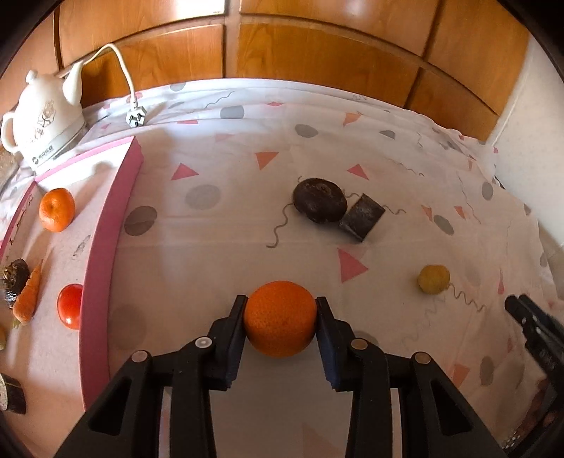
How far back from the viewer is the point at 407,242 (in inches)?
6.74

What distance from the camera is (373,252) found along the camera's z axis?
159mm

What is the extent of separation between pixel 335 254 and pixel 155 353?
13.6 cm

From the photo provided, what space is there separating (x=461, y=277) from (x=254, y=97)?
366 millimetres

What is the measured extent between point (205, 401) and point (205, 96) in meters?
0.384

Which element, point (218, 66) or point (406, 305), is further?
point (218, 66)

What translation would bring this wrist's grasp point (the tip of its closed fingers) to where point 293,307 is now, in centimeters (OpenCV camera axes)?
(0.6, -0.8, -3.9)

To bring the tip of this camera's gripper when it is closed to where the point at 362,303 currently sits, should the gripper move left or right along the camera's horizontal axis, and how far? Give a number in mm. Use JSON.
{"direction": "right", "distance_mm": 55}

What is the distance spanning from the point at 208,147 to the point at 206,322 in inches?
7.05

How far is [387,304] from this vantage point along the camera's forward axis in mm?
135

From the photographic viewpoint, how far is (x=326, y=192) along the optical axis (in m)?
0.160

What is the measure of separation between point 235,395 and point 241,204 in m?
0.134

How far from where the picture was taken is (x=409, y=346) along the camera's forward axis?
118 millimetres

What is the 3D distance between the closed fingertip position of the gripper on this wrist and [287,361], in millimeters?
37

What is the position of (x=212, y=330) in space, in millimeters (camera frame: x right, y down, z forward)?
(-28, 36, 83)

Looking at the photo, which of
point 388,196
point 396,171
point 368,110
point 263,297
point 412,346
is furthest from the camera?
point 368,110

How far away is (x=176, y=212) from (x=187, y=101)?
0.253 metres

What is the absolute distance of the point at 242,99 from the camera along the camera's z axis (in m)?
0.275

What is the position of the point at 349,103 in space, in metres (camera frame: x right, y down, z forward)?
(0.124, -0.252, 0.310)

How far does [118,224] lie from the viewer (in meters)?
0.132

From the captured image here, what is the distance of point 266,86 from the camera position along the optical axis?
0.981 ft

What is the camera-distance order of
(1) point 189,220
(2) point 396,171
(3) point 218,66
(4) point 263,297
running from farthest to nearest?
(3) point 218,66 → (2) point 396,171 → (1) point 189,220 → (4) point 263,297

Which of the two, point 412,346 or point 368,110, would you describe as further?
point 368,110

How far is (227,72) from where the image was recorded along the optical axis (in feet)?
0.943

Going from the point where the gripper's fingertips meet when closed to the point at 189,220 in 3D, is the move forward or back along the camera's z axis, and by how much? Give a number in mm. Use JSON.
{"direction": "forward", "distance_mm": 21}

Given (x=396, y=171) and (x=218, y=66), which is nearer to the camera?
(x=396, y=171)

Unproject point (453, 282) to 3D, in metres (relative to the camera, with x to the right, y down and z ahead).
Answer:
(0.162, 0.035, 0.153)
